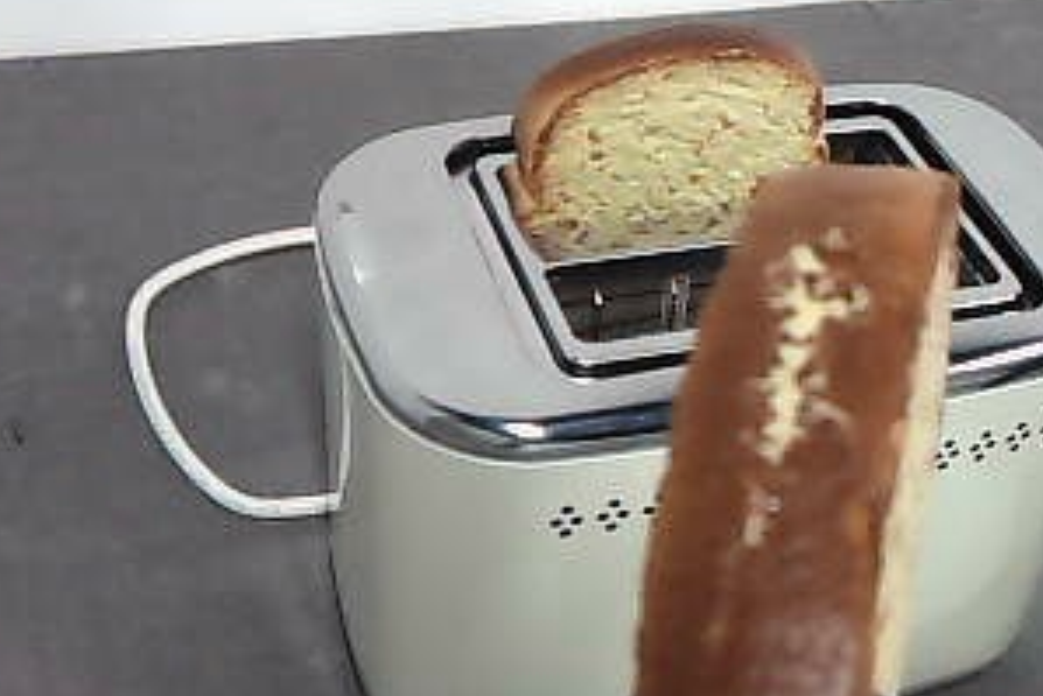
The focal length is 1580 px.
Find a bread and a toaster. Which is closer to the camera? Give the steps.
Bread: pixel (652, 131), depth ~ 48.3 cm
Toaster: pixel (498, 379), depth ~ 42.8 cm
Depths: 42.8 < 48.3
Closer: toaster
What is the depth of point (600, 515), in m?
0.44
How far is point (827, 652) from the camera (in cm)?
10.0
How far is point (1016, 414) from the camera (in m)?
0.48
